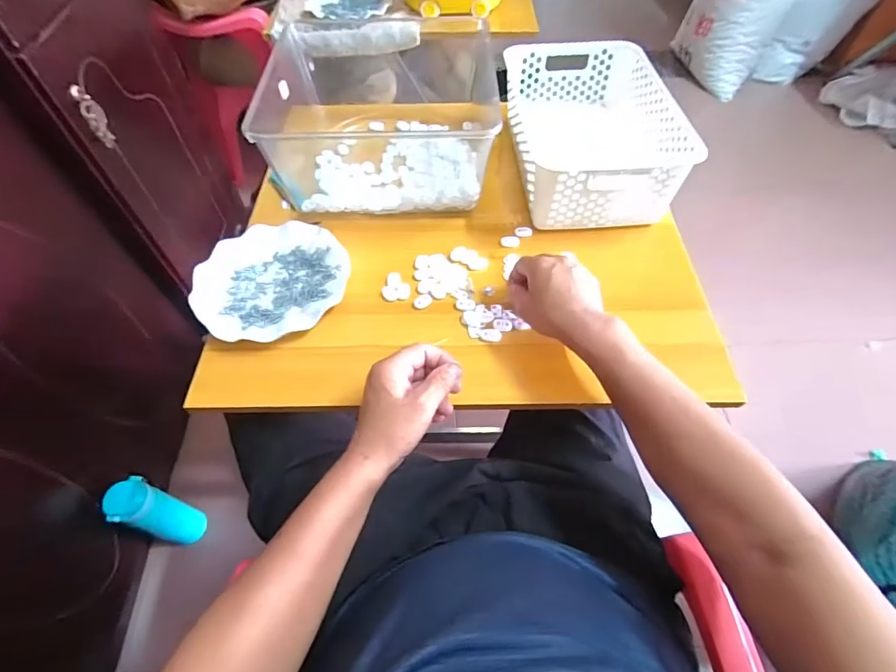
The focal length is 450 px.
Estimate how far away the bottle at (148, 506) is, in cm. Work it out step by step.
Endpoints: (105, 492), (207, 527)
Real size ≈ 18.7 cm
Size in pixels = √((207 − 105)² + (527 − 492)²) = 108 px
Depth = focal length × real size / size in pixels = 450 × 18.7 / 108 = 77.9 cm
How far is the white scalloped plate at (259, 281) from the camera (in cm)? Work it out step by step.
Endpoints: (191, 281), (348, 281)
Real size ≈ 19.5 cm
Size in pixels = 348 − 191 = 157 px
Depth = focal length × real size / size in pixels = 450 × 19.5 / 157 = 55.9 cm
